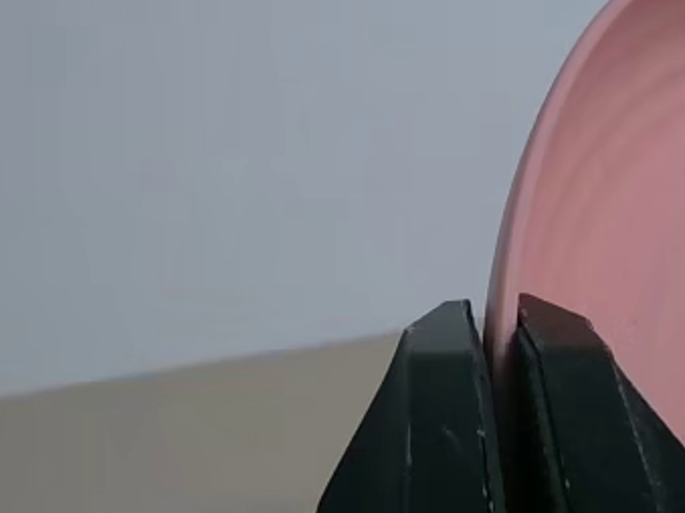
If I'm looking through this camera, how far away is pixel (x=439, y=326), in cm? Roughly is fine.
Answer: Approximately 8 centimeters.
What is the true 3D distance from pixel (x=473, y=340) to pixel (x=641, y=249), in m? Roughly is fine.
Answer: Roughly 0.06 meters.
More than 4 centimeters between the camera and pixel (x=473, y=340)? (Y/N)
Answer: Y.
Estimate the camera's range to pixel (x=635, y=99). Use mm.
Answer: It's about 133 millimeters away.
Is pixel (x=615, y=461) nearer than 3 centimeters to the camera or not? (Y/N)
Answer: N.
